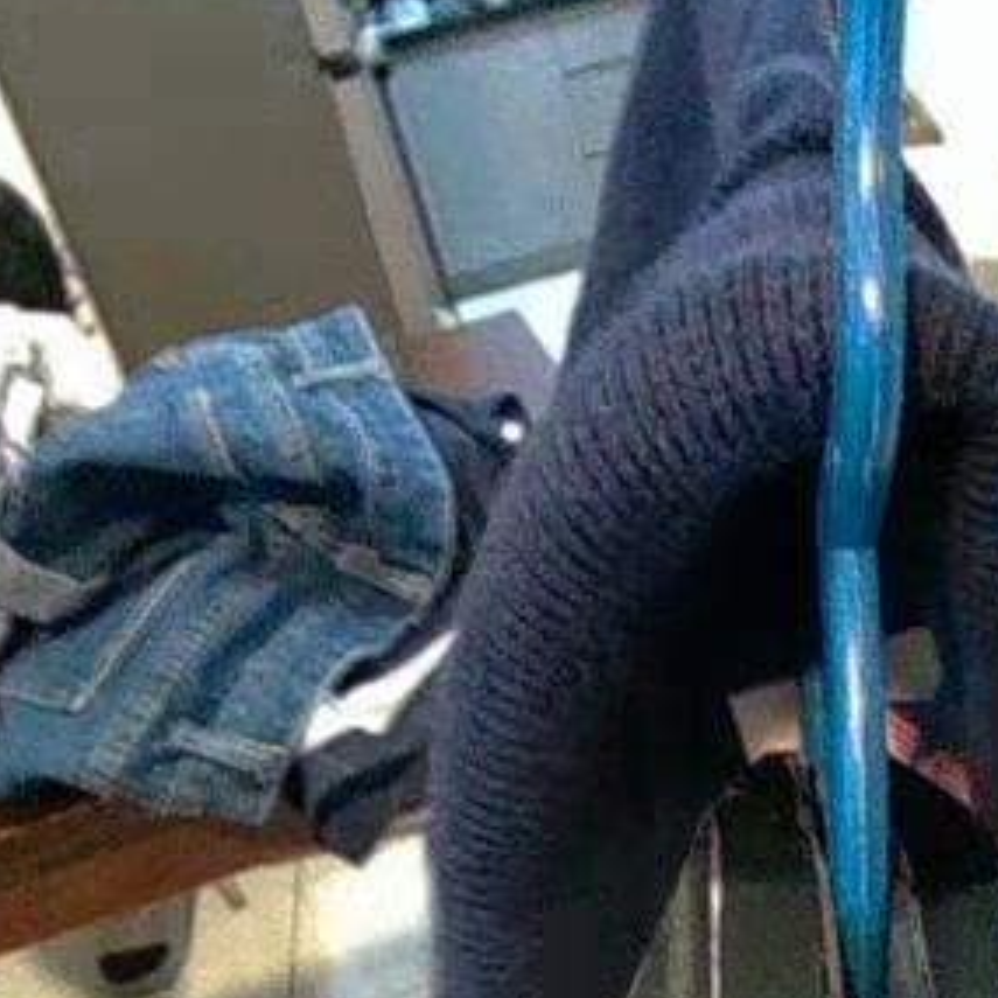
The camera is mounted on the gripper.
The real width of the garment near (225, 541) is roughly 18 centimeters.
The longest visible dimension of the garment near (225, 541) is 29 centimeters.
The distance from the garment near (225, 541) to the blue plastic bar near (863, 831) is 69 centimeters.
Checking the blue plastic bar near (863, 831) against the garment near (225, 541), the one with less depth is the blue plastic bar.
